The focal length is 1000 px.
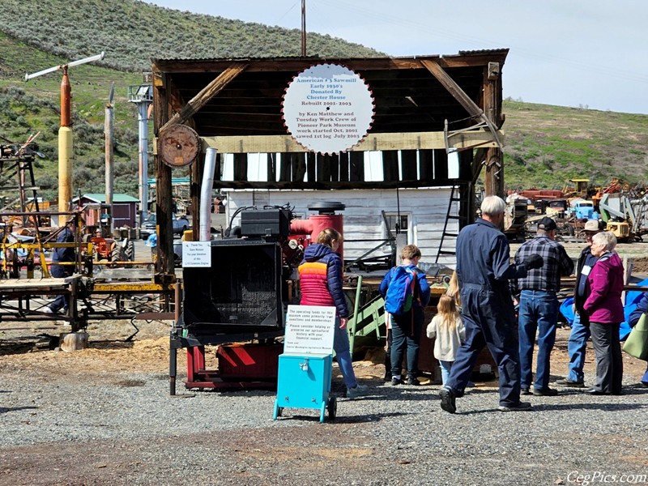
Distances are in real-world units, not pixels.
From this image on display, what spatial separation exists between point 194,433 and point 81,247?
7.78 metres

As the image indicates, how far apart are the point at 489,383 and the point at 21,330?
9385mm

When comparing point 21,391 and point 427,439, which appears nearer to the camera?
point 427,439

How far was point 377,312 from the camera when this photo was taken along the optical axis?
12773 millimetres

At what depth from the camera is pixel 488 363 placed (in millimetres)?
11445

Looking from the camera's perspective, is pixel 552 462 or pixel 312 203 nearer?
pixel 552 462

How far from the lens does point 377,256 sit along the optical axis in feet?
65.9

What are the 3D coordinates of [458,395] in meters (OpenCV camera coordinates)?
(1.21, 1.37, 8.97)

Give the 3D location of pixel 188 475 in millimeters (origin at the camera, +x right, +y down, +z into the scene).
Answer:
(-883, 1511, 6496)

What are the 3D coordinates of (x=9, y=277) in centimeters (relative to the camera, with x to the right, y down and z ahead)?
(-560, 61, 1775)

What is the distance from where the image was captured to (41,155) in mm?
21234

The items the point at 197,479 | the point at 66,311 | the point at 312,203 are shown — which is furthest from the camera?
the point at 312,203

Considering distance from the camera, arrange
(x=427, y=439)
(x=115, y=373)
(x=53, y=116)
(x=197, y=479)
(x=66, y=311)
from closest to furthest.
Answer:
(x=197, y=479)
(x=427, y=439)
(x=115, y=373)
(x=66, y=311)
(x=53, y=116)

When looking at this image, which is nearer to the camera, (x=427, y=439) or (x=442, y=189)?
(x=427, y=439)

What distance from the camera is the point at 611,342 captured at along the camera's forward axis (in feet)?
33.0

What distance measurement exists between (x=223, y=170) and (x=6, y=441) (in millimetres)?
14682

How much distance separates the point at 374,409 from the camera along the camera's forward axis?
30.8 feet

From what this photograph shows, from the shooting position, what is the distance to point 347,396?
10164mm

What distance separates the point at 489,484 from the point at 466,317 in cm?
288

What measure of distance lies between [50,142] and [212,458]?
63.7 m

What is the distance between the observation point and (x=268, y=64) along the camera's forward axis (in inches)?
607

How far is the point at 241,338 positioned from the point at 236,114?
9.76 meters

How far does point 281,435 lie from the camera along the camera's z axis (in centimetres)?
802
